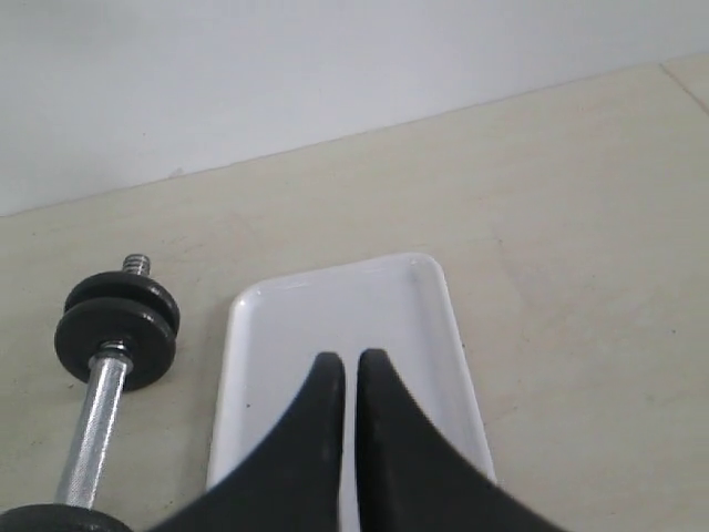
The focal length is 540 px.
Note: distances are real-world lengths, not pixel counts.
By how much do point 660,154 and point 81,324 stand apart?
1.776 feet

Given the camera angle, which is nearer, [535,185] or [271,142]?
[535,185]

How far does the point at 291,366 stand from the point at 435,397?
0.398 ft

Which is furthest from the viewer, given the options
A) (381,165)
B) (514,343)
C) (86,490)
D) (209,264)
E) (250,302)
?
(381,165)

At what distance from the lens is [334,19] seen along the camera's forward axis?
0.561 metres

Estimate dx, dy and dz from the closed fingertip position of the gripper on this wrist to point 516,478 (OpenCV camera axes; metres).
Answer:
(0.107, 0.120, 0.237)

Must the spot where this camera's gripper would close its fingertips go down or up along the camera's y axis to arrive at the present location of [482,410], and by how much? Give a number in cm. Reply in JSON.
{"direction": "down", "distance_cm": 8.8}

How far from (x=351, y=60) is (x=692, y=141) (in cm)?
35.3

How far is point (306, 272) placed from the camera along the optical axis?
523 millimetres

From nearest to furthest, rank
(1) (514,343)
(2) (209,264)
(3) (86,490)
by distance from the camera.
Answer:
(3) (86,490)
(1) (514,343)
(2) (209,264)

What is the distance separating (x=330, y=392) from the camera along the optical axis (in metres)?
0.095

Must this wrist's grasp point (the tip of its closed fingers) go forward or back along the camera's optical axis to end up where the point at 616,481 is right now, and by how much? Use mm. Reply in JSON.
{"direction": "forward", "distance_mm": 224}

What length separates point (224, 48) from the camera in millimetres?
571

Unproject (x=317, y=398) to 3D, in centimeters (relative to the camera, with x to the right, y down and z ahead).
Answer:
(-0.6, 2.6, 9.3)

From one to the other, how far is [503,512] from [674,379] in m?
0.383

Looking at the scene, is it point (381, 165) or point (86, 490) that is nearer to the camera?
point (86, 490)

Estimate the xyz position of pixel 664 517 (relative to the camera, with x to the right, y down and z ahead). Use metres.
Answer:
(0.184, 0.162, 0.325)

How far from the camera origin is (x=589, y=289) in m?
0.446

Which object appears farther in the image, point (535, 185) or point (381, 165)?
point (381, 165)

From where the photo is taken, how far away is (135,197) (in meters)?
0.673

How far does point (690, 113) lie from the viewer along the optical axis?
56.9 centimetres

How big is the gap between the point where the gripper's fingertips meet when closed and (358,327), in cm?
34.7

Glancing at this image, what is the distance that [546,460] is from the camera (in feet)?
1.184

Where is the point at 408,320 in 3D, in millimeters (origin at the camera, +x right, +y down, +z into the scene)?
(46, 65, 460)

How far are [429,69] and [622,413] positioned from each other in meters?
0.404

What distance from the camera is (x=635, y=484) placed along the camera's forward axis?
1.117 ft

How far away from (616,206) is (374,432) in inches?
19.05
